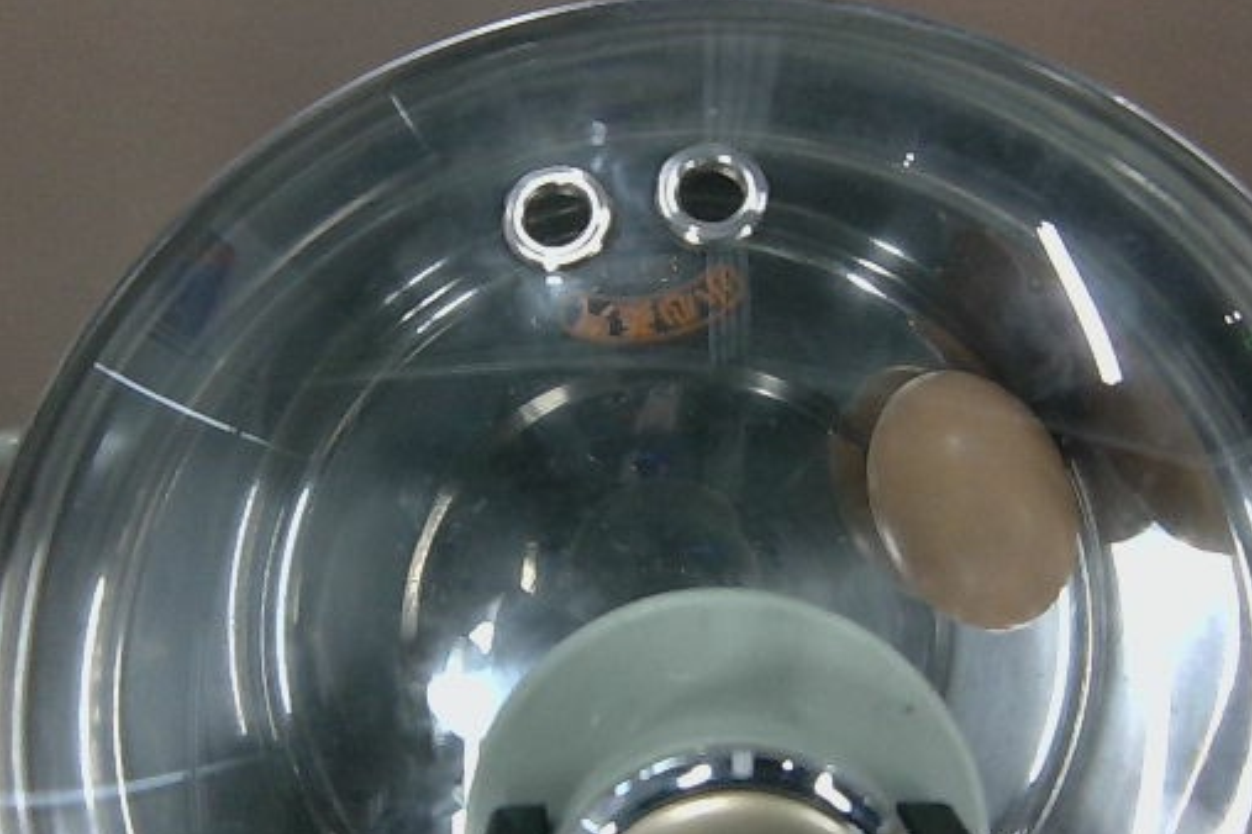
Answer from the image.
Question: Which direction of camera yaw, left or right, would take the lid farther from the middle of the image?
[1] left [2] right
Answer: [1] left

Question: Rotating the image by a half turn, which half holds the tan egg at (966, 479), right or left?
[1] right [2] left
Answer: [2] left

